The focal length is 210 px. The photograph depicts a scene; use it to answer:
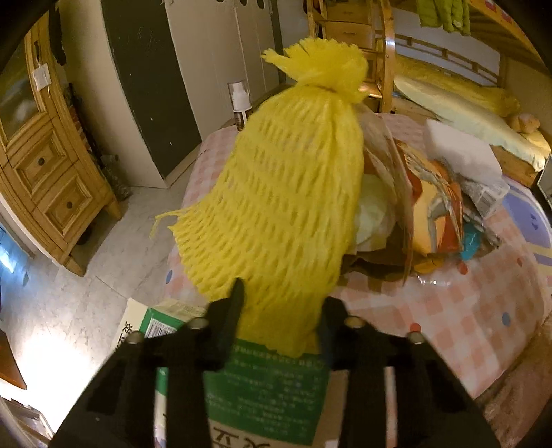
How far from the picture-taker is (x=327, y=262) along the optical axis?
0.091 metres

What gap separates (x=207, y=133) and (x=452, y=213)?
1.340m

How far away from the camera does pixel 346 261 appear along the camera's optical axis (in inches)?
5.78

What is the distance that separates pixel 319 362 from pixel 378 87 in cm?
153.1

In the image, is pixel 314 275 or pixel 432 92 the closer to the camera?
pixel 314 275

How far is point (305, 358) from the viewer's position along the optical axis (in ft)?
0.315

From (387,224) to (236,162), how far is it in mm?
108

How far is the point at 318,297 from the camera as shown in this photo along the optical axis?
0.094 metres

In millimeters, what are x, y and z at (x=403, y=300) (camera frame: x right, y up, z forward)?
(94, -49, 130)

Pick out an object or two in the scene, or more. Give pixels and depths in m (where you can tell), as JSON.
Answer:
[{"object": "yellow foam net sleeve", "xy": [283, 192]}, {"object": "green-and-white carton", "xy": [265, 389], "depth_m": 0.088}]

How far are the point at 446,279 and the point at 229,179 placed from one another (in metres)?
0.190

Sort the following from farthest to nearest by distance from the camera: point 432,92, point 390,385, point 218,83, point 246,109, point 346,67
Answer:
point 218,83, point 432,92, point 246,109, point 390,385, point 346,67

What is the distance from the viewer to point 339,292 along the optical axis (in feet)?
0.471

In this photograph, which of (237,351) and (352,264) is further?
(352,264)

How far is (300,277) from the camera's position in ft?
0.322

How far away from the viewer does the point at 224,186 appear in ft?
0.475

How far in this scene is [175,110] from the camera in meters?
0.872

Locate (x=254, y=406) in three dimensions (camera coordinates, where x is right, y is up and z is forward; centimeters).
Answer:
(-1.1, -8.9, 8.2)
